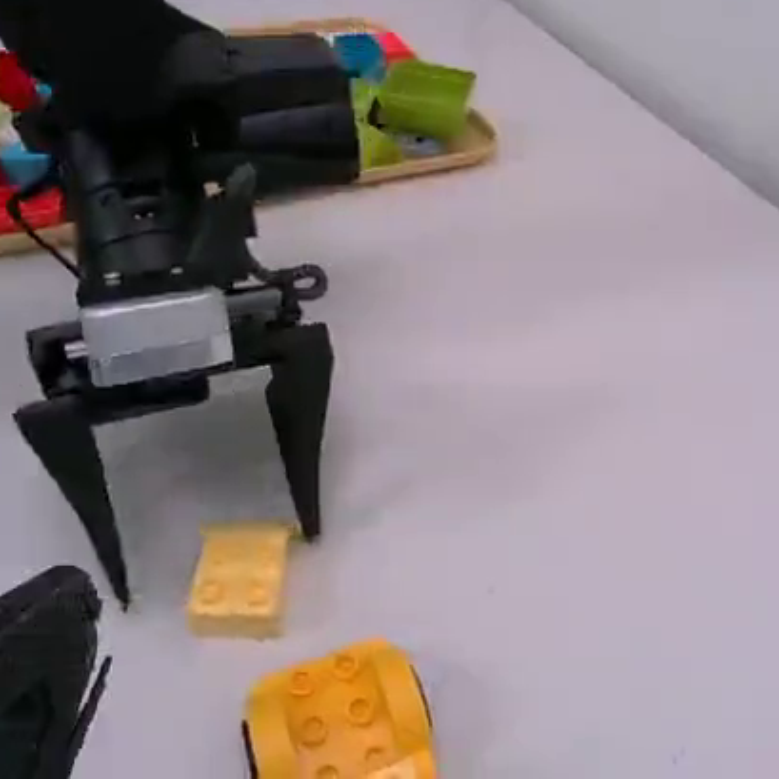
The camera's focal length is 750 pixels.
[request] Quick check: is the yellow block at x=242, y=568 too wide for fingers that open to 6 centimetres?
[reply] no
[request] For horizontal centring in the photo, must the yellow block at x=242, y=568 travel left or right?
[reply] right
